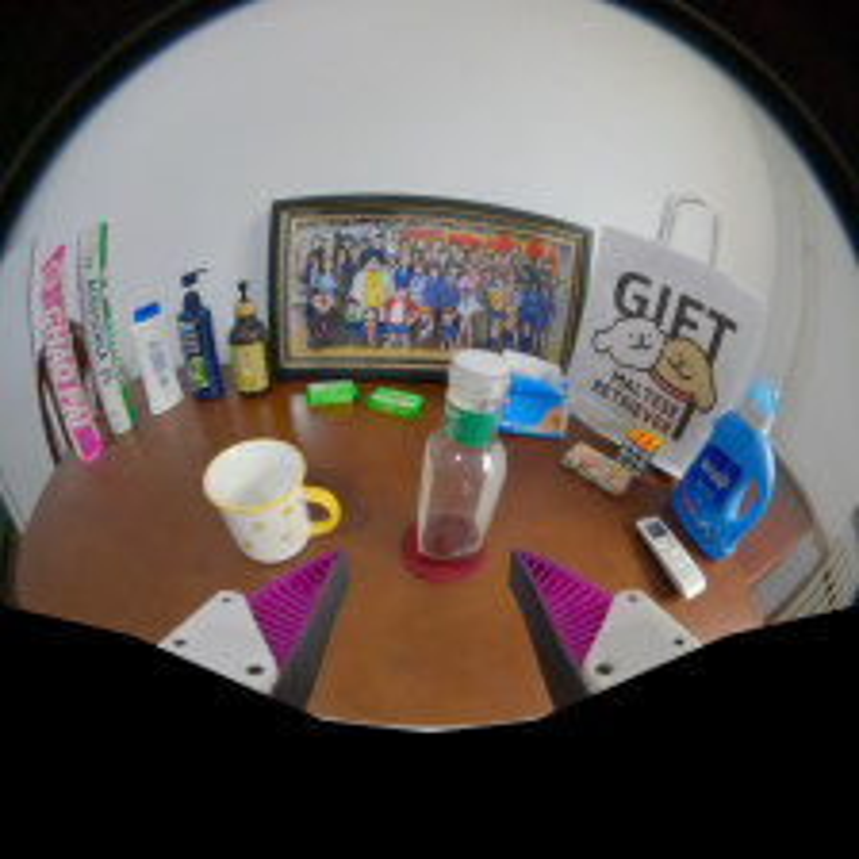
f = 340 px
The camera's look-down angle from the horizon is 35°.
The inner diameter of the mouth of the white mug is 9 cm.
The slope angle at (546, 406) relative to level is 80°.
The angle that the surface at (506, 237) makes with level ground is 86°.
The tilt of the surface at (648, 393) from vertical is 2°.
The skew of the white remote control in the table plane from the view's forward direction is 14°.
